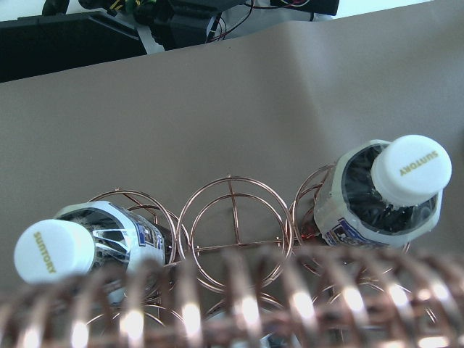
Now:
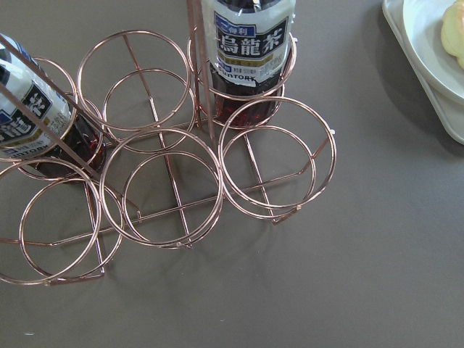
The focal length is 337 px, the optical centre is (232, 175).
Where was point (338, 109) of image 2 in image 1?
[434, 244]
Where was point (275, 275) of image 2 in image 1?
out of view
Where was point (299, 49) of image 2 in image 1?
hidden
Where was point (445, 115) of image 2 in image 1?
out of view
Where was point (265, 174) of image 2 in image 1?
hidden
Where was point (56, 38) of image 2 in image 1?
[147, 135]
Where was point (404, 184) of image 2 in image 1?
out of view
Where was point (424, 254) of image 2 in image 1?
out of view
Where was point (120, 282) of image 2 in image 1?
out of view
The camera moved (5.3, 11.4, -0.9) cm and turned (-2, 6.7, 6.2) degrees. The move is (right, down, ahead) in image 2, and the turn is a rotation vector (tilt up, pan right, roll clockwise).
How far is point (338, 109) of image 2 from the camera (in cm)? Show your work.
Same point in image 1: (434, 244)
Lens distortion: small
With the camera's turn undone = (434, 244) rotated by (2, -6.7, -6.2) degrees = (388, 209)
Shift in y = 209 - 109 = 100 px
Pixels from centre = 209 - 175 = 34 px
Depth = (focal length * move down - pixels from centre * move ahead) / shift = (337 * 11.4 - 34 * (-0.9)) / 100 = (3841.8 - (-30.6)) / 100 = 3872.4 / 100 = 38.7 cm
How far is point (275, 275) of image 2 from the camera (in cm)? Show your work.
Same point in image 1: out of view, so can't triangulate
Estimated depth ~ 33.7 cm
